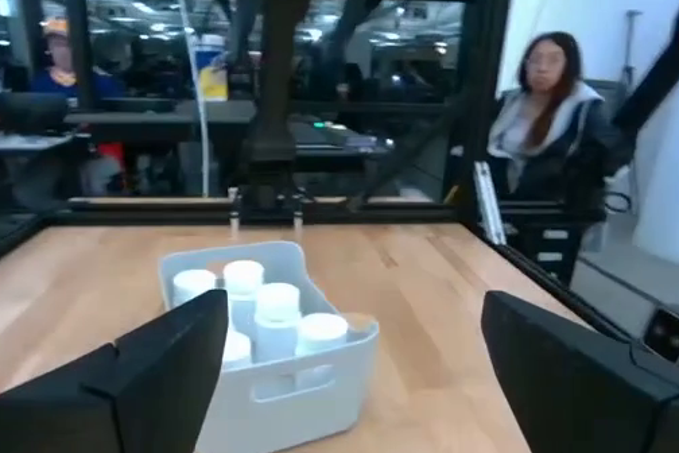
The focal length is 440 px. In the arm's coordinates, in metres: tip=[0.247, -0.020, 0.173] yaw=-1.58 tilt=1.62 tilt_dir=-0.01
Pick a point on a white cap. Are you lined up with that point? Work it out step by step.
White cap: at (243, 271)
Spot straight below the gripper: below the image
Gap right in the image ≈ -0.076 m
Gap up in the image ≈ 0.278 m
Image right, in the arm's axes = (cos(yaw), sin(yaw)) = (cos(-1.58), sin(-1.58)) = (-0.009, -1.000)
Image up, in the arm's axes = (-sin(yaw), cos(yaw)) = (1.000, -0.009)
Move = gap right × image right + gap up × image up = -0.076 × (-0.009, -1.000) + 0.278 × (1.000, -0.009) = (0.279, 0.073) m
Goal = tip + move = (0.247, -0.020) + (0.279, 0.073) = (0.526, 0.053) m
Length of the move = √(0.279² + 0.073²) = 0.288 m
Lined up (within 0.02 m)? 0.288 ≥ 0.02, so no
